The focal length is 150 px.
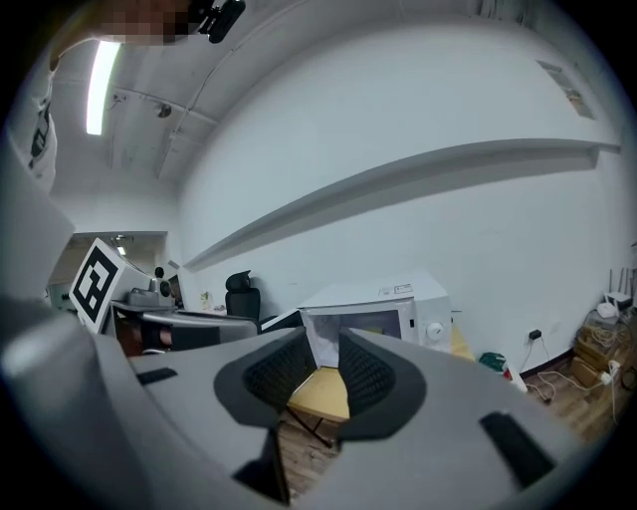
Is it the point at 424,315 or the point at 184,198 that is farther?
the point at 184,198

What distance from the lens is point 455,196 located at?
598mm

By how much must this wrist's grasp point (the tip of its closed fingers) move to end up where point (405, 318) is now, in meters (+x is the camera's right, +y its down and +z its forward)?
(0.225, 0.109, 0.230)

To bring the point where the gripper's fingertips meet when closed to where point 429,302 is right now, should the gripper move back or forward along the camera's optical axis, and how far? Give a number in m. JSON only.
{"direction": "forward", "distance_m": 0.174}

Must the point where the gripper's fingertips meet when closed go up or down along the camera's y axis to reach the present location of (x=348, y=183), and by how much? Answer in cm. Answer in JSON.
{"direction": "up", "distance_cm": 44.4}

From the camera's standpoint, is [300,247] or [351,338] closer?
[351,338]

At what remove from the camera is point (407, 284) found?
417 mm

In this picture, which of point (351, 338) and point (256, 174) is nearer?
point (351, 338)

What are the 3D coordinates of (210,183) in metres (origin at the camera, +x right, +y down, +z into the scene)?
(-1.225, -0.796, 1.374)

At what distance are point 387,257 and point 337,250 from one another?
0.982 feet

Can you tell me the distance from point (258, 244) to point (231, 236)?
0.273 meters

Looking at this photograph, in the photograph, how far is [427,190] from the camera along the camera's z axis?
2.184ft

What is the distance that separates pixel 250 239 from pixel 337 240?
84.8 centimetres

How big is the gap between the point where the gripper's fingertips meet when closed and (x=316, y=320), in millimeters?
448

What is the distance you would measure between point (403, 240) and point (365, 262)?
0.800 feet

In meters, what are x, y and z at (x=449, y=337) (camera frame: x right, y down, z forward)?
(0.300, 0.191, 0.258)

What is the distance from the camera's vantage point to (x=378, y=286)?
489 millimetres

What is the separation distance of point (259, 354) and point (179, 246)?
3.209 m

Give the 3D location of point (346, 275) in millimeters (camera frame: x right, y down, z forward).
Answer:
(166, 127, 910)

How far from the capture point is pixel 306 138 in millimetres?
794

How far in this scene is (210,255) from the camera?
1.733 m

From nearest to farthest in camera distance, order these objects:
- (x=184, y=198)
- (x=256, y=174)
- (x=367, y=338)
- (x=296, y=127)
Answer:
1. (x=367, y=338)
2. (x=296, y=127)
3. (x=256, y=174)
4. (x=184, y=198)

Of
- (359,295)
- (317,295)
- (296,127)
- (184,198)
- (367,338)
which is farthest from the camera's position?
(184,198)

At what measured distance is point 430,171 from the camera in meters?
0.644

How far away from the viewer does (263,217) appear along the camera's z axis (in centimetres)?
100.4

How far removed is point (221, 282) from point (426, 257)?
204.0 centimetres

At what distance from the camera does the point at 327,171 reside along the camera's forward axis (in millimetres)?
748
